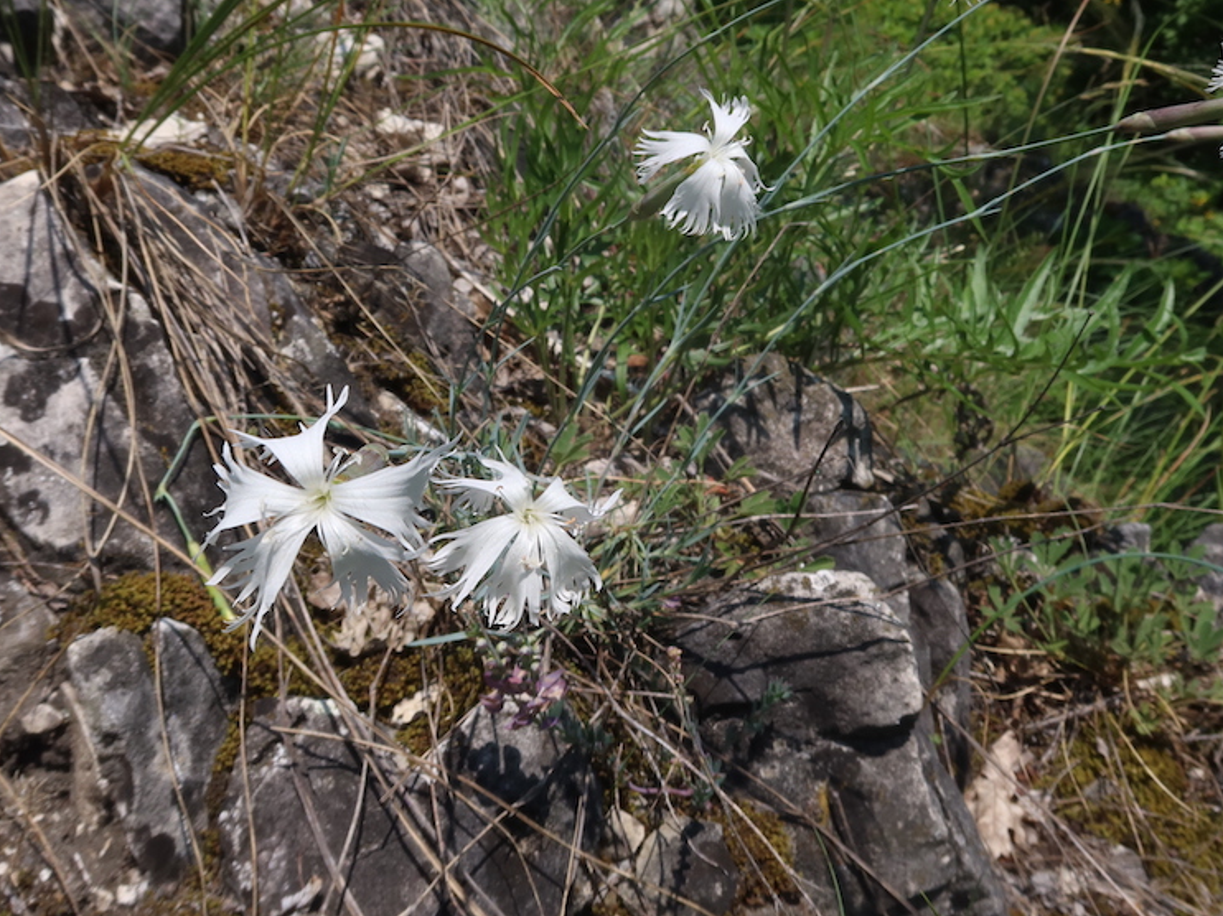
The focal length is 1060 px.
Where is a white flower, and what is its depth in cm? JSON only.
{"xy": [320, 514], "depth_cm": 13.9}
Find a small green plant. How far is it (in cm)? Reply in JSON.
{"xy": [1121, 613], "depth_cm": 23.3}
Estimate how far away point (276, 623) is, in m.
0.182
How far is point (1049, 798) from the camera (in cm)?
22.3
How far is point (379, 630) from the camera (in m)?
0.190
